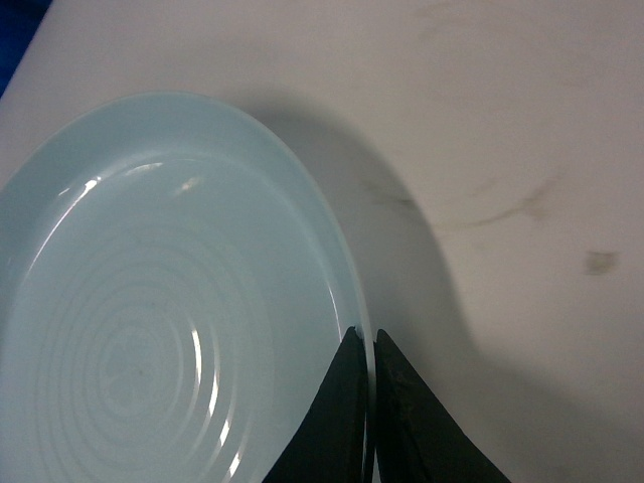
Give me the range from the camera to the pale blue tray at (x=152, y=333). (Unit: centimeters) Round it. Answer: 13 centimeters
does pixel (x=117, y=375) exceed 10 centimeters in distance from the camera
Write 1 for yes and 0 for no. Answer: 1
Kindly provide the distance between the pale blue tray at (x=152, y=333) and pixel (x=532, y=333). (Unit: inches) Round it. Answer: 4 inches
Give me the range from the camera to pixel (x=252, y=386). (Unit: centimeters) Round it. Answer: 12 centimeters
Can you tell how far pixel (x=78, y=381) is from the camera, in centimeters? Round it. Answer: 14 centimeters
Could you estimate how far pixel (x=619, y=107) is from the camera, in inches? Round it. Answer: 4 inches
